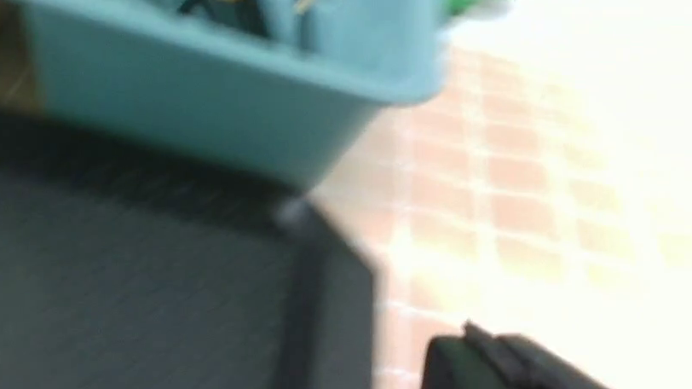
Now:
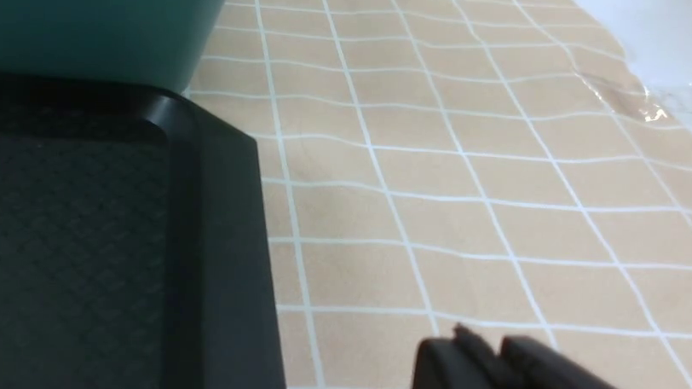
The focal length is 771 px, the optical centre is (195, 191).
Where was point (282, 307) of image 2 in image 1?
out of view
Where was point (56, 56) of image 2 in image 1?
[203, 141]
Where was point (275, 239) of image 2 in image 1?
[379, 367]
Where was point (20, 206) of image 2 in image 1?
[150, 290]
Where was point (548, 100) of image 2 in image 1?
[679, 258]
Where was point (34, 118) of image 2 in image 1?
[173, 195]
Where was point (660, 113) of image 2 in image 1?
out of view
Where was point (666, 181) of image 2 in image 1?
out of view
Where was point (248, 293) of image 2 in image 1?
out of view
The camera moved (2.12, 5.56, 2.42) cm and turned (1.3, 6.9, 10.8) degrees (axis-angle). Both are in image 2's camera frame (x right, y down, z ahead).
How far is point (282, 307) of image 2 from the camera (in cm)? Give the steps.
Match in image 1: out of view, so can't triangulate
Depth ≈ 31.2 cm
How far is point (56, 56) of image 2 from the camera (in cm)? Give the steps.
Match in image 1: (203, 141)
Lens distortion: small
Without the rotation = (203, 141) rotated by (-1.3, -6.9, -10.8) degrees = (102, 166)
Shift in y = 166 − 56 = 110 px
Pixels from centre = 166 − 191 = -25 px
Depth = (focal length × move down − pixels from centre × move ahead) ÷ shift = (771 × 5.56 − (-25) × 2.42) ÷ 110 = (4286.76 − (-60.5)) ÷ 110 = 4347.26 ÷ 110 = 39.5 cm
